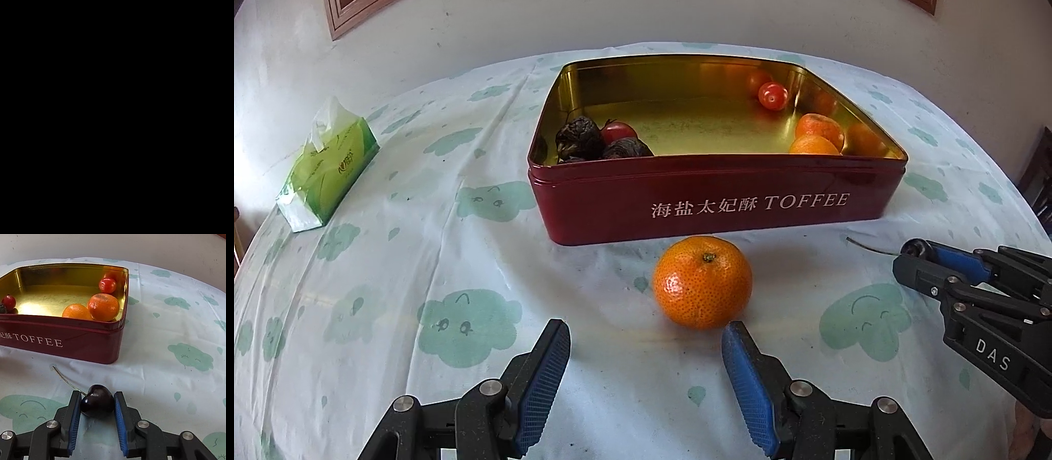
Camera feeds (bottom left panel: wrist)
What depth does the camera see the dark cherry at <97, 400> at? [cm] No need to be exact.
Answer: I'd say 11 centimeters.
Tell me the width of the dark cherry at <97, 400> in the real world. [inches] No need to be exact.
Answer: It measures about 1 inch.
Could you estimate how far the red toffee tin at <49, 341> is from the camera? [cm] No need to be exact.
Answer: Looks like 14 centimeters.
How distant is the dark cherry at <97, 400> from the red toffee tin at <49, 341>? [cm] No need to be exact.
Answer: About 8 centimeters apart.
